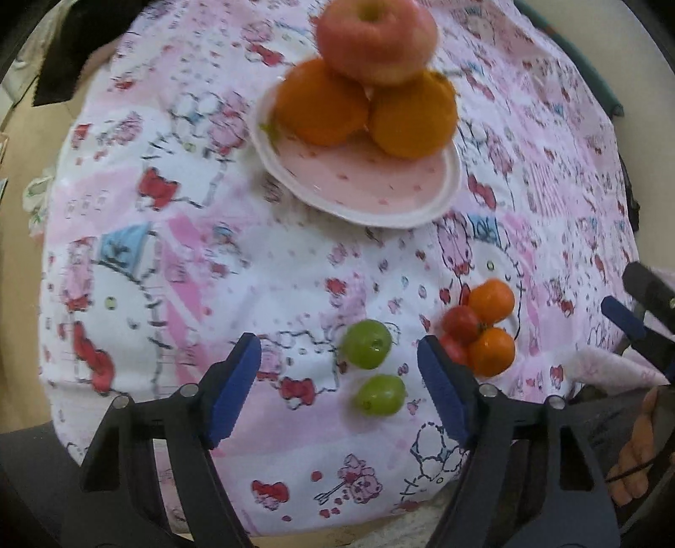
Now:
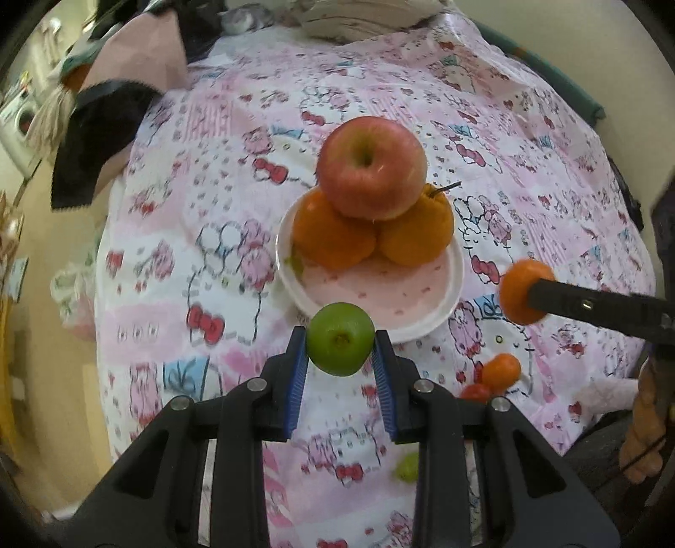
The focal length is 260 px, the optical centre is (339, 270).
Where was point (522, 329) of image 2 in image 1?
[515, 263]
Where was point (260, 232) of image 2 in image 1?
[241, 103]
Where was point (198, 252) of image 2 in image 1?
[167, 119]
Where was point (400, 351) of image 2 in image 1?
[381, 248]
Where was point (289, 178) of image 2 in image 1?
[283, 62]
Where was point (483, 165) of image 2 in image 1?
[492, 99]
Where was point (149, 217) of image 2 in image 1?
[125, 92]
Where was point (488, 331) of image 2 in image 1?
[479, 254]
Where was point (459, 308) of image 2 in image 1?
[450, 217]
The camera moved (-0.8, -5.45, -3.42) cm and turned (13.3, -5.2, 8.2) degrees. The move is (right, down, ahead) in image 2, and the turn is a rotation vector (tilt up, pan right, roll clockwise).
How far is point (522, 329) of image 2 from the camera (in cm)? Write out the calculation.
In image 1: (515, 263)
Lens distortion: too large to triangulate
Estimated depth ~ 25.2 cm
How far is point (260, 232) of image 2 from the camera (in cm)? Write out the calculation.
In image 1: (241, 103)
Lens distortion: too large to triangulate
Estimated depth ~ 27.1 cm
